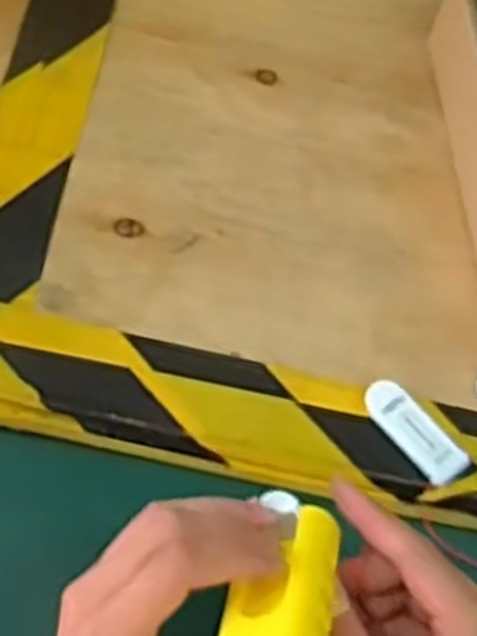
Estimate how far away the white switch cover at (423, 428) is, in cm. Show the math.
Edges: (369, 385), (458, 479)
Physical size ≈ 6.5 cm
Apparent size = √((458 - 369)² + (479 - 385)²) = 129 px
Focal length ≈ 970 px
Depth = focal length · physical size / apparent size = 970 · 6.5 / 129 = 48.9 cm
